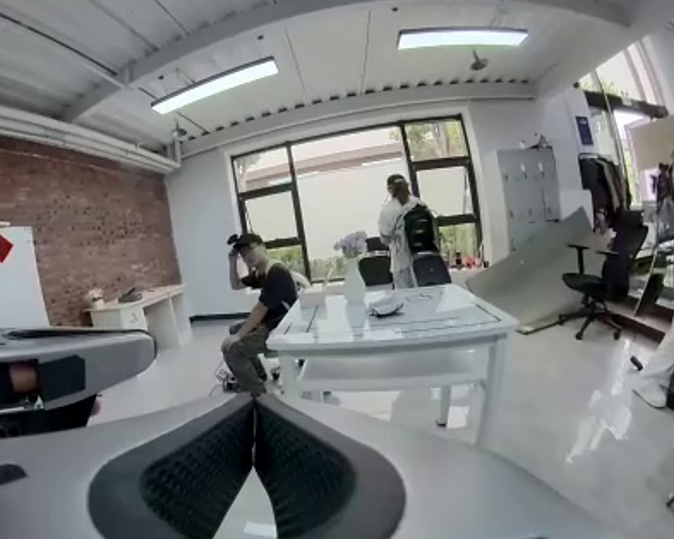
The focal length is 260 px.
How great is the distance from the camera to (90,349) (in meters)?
0.090

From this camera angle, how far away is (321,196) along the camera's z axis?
379.7 centimetres

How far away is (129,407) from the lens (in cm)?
145.8

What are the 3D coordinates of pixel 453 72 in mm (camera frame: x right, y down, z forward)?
(1625, -2422, 2890)

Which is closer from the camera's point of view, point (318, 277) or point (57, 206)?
point (57, 206)

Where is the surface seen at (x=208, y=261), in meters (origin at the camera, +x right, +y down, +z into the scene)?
(-1.946, -0.122, 3.619)

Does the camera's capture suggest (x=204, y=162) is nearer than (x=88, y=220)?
No

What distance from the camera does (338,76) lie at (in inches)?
104.10

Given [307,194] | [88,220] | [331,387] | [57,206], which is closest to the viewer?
[331,387]

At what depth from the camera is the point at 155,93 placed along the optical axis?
74.78 inches

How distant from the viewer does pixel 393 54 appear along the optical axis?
2.357m

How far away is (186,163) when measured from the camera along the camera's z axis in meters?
3.395

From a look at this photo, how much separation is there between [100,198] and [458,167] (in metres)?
4.811

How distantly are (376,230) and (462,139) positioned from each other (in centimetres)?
188.3

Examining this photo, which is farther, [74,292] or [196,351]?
[196,351]

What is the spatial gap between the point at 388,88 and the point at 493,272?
8.515 feet

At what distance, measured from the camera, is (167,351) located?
255.4cm

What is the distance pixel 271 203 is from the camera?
3793 mm

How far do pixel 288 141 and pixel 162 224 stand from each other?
2.321 meters

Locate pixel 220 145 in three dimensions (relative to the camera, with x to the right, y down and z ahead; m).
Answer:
(-1.644, -1.890, 3.359)

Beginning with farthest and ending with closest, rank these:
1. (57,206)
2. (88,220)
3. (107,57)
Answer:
1. (88,220)
2. (57,206)
3. (107,57)

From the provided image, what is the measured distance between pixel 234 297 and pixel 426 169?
341.6 centimetres

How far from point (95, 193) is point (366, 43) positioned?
3313mm
